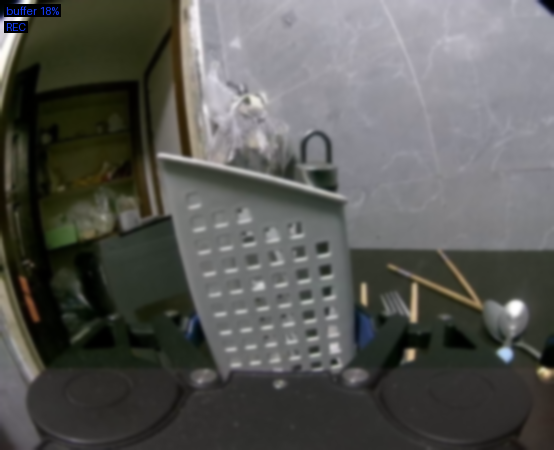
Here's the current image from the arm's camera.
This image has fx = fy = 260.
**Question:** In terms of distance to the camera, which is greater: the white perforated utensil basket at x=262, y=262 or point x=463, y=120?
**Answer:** Between the white perforated utensil basket at x=262, y=262 and point x=463, y=120, the greater distance from the camera belongs to point x=463, y=120.

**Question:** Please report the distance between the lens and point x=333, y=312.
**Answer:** Looking through the camera, point x=333, y=312 is about 11.1 centimeters away.

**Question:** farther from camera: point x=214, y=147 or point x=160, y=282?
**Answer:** Of point x=214, y=147 and point x=160, y=282, the one with the larger depth is point x=160, y=282.

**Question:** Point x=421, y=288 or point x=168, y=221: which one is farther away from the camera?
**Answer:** Given point x=421, y=288 and point x=168, y=221, the farther one from the lens is point x=168, y=221.

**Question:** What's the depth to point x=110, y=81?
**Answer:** The camera is separated from point x=110, y=81 by 142.1 centimeters.

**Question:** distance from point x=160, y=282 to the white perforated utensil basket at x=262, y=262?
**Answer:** Going straight from point x=160, y=282 to the white perforated utensil basket at x=262, y=262 covers 106.1 centimeters.

